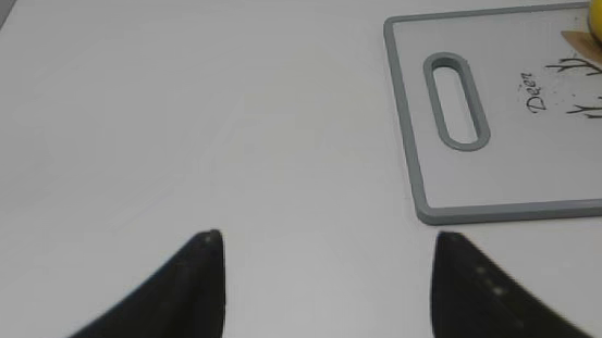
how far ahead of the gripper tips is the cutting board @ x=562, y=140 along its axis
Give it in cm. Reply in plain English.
Along the tool axis, the cutting board @ x=562, y=140 sits beyond the tool tip by 28.5 cm.
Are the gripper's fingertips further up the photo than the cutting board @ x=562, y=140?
No.
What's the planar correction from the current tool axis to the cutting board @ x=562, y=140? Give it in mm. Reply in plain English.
To center the cutting board @ x=562, y=140 on the tool axis, the gripper moves 184 mm right and 81 mm down.
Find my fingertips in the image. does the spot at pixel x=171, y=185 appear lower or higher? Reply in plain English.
The spot at pixel x=171, y=185 is higher in the image.
